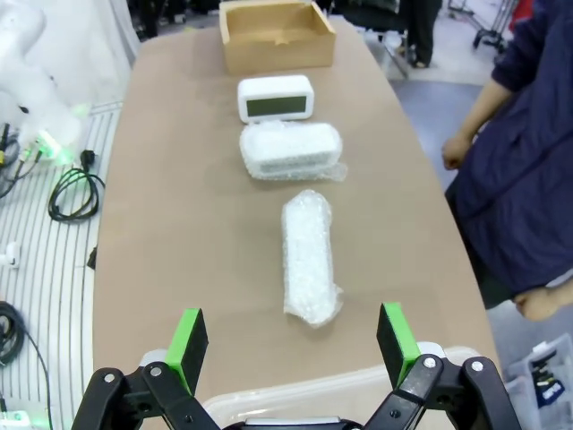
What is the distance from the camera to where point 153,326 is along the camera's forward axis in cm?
42.0

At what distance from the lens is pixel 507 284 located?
0.58 meters

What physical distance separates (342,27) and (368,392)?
87.1 cm

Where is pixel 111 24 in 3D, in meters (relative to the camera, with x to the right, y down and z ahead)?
(-1.019, -1.147, 1.467)

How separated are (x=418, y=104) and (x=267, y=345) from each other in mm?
2052

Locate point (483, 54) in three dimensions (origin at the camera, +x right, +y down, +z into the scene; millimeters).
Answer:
(1938, -1648, 2510)

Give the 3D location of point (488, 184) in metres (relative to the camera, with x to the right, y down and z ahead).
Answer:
(0.378, -0.070, 0.530)

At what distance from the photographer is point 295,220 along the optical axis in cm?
41.7

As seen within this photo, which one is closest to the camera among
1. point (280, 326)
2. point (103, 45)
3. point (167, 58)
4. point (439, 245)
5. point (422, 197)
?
point (280, 326)

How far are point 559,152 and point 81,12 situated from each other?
1993mm

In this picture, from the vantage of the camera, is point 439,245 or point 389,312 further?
point 439,245

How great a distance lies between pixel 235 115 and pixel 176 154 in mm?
139

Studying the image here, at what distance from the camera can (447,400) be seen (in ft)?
0.29

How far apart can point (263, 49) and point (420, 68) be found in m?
2.10

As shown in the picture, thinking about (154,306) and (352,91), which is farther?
(352,91)

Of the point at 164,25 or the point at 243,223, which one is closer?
the point at 243,223

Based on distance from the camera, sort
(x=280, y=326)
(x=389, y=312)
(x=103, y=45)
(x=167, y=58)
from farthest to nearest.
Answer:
1. (x=103, y=45)
2. (x=167, y=58)
3. (x=280, y=326)
4. (x=389, y=312)

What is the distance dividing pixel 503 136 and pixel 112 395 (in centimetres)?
63.9

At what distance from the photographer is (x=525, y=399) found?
100.3 cm

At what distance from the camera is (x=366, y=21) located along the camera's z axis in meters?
1.78

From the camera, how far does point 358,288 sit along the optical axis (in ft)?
1.49

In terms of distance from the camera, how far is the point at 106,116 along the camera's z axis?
803 millimetres

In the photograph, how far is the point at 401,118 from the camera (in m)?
0.62
